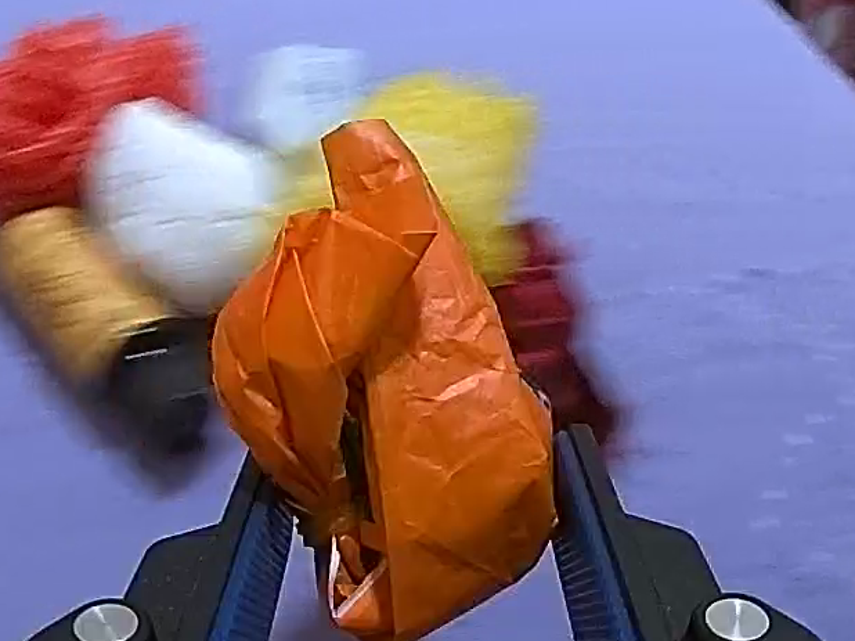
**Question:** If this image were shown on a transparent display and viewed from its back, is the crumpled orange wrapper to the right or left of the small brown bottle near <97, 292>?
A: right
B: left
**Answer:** B

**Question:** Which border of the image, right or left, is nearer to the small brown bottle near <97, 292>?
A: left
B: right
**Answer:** A

